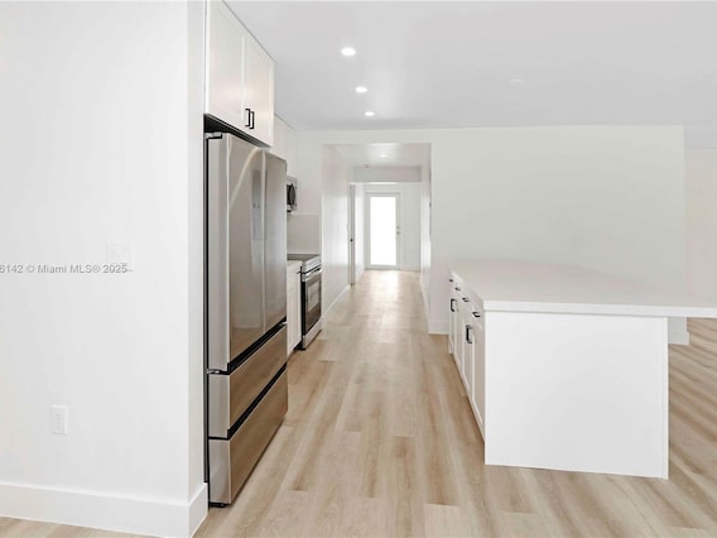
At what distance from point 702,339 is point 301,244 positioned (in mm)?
4722

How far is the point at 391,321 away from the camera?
5596mm

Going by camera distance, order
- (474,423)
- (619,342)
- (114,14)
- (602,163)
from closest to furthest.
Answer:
(114,14), (619,342), (474,423), (602,163)

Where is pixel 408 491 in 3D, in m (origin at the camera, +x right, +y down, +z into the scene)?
(0.23, 1.04, 1.97)

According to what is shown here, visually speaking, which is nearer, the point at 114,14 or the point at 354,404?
the point at 114,14

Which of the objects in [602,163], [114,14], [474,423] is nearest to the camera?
[114,14]

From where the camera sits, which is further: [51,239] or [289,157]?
[289,157]

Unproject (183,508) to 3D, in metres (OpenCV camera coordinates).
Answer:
(-0.69, 0.94, 1.69)

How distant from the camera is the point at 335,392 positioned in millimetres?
3206

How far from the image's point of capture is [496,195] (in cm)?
472

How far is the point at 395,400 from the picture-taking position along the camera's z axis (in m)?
3.02

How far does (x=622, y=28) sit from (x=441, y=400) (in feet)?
8.22

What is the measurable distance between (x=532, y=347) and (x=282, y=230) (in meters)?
1.53

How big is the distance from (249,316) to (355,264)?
7.40 m

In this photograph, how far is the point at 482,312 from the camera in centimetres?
227

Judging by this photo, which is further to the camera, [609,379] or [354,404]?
[354,404]

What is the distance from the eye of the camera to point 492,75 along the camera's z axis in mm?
3024

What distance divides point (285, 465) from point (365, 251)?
981 centimetres

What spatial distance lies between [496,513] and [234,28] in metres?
2.56

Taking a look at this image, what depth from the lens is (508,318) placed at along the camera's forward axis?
2115mm

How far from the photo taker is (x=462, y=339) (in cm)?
307

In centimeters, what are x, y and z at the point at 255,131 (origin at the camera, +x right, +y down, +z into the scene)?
(-58, -77, 242)

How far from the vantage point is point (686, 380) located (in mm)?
3399
